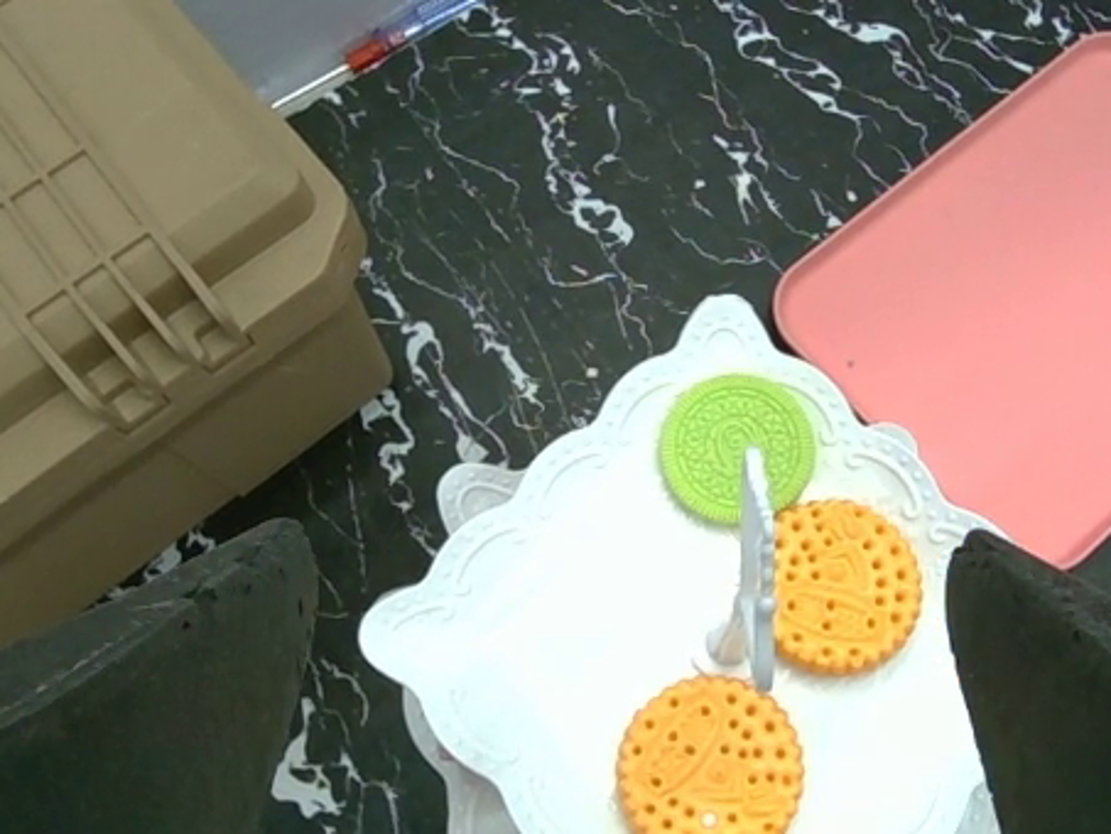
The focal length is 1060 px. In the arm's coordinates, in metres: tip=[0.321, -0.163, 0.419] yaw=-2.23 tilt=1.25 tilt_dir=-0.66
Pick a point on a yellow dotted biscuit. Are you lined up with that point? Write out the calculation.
Yellow dotted biscuit: at (710, 746)
Going straight down, the gripper lands at: (632, 673)
Offset right in the picture ≈ 0.020 m
Offset up in the picture ≈ -0.020 m
Picture right, in the arm's axes = (cos(yaw), sin(yaw)) = (cos(-2.23), sin(-2.23)) = (-0.612, -0.790)
Picture up, in the arm's axes = (-sin(yaw), cos(yaw)) = (0.790, -0.612)
Move = offset right × picture right + offset up × picture up = 0.020 × (-0.612, -0.790) + (-0.020) × (0.790, -0.612) = (-0.028, -0.004) m
Goal = tip + move = (0.321, -0.163) + (-0.028, -0.004) = (0.293, -0.167) m
Length of the move = √((-0.028)² + (-0.004)²) = 0.028 m
Lined up (within 0.02 m)? 0.028 ≥ 0.02, so no
